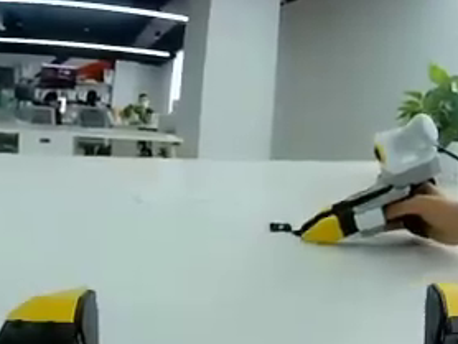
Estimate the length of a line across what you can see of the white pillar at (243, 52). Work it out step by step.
Real size ≈ 85.8 cm
Opposite edges: (185, 49), (276, 55)
Apparent size = √((276 − 185)² + (55 − 49)²) = 91 px
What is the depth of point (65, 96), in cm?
471.6
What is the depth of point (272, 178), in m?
0.910
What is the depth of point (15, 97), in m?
4.628
